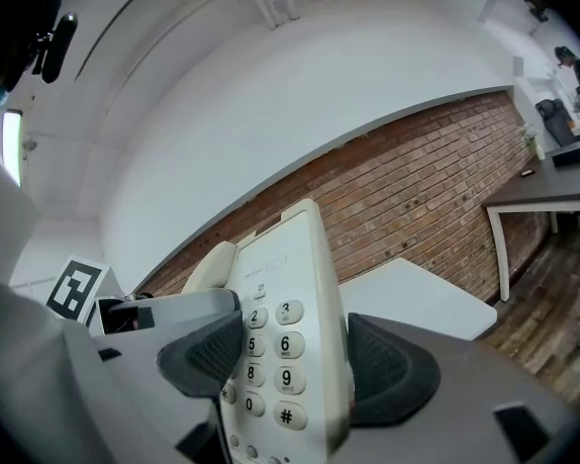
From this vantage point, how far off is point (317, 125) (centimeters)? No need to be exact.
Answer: Approx. 69 centimeters
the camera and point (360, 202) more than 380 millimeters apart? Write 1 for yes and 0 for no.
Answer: 1
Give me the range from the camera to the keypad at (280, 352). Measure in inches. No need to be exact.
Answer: Approx. 3 inches
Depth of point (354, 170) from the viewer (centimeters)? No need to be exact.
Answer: Approx. 79 centimeters
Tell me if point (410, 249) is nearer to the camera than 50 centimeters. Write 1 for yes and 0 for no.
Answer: 0
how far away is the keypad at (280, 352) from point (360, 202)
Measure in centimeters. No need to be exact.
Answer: Approx. 85 centimeters
